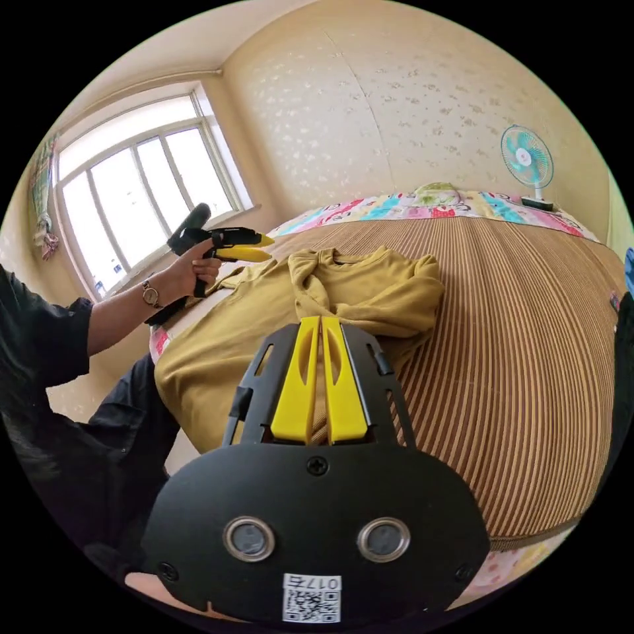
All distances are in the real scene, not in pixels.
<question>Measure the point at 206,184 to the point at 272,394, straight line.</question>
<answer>228.0 cm</answer>
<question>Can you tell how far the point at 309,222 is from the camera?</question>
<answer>113.7 cm</answer>
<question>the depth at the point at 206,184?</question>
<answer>139.4 cm</answer>
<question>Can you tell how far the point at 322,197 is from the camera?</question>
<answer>149.6 cm</answer>
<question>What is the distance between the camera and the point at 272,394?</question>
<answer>7.1 cm</answer>
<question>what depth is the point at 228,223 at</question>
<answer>157.0 cm</answer>
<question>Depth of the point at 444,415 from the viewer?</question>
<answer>13.1 cm</answer>
